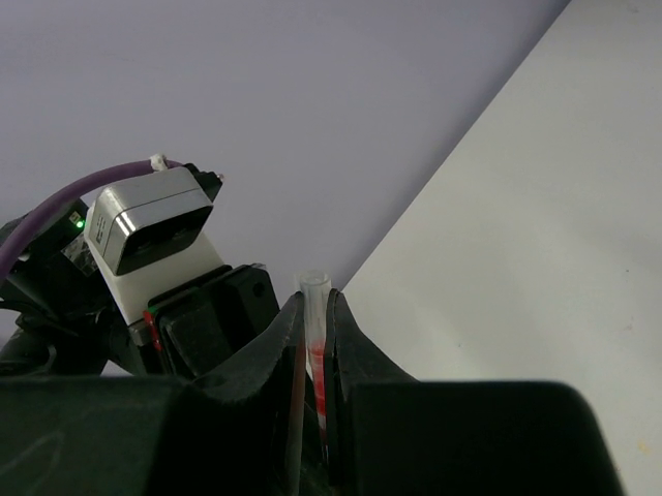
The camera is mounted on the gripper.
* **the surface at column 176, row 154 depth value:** 553 mm
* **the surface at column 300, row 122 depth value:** 572 mm
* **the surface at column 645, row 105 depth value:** 373 mm
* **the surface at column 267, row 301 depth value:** 218 mm
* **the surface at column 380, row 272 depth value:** 599 mm
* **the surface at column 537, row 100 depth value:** 503 mm
